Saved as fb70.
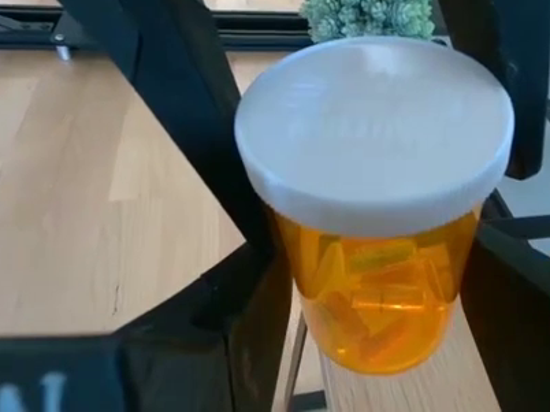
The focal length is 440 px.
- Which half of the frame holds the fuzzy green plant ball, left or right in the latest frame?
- Right.
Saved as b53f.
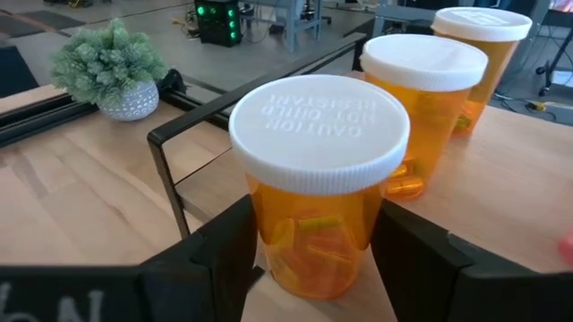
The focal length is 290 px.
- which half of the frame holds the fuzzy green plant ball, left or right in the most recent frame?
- Left.
